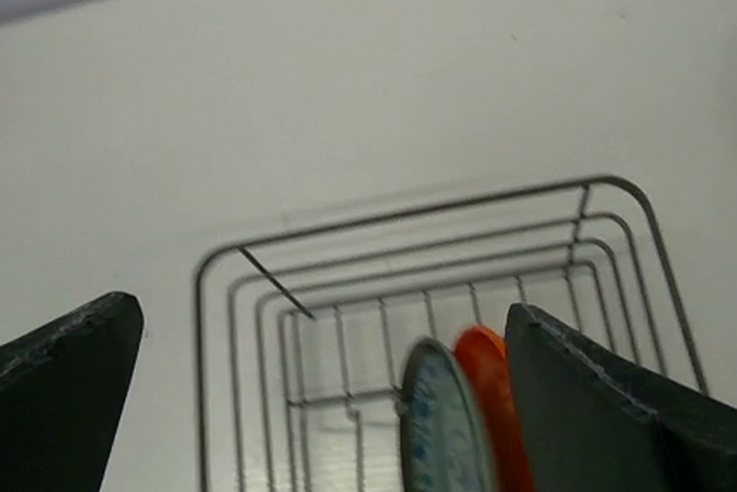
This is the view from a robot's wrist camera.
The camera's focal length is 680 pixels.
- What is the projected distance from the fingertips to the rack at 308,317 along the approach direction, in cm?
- 17.7 cm
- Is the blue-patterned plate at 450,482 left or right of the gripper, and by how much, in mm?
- Right: 64 mm
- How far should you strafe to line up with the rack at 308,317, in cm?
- Left: 2.1 cm
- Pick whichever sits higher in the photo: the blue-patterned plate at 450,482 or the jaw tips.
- The jaw tips
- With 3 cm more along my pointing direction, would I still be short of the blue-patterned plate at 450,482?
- Yep
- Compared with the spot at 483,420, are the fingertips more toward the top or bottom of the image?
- Top
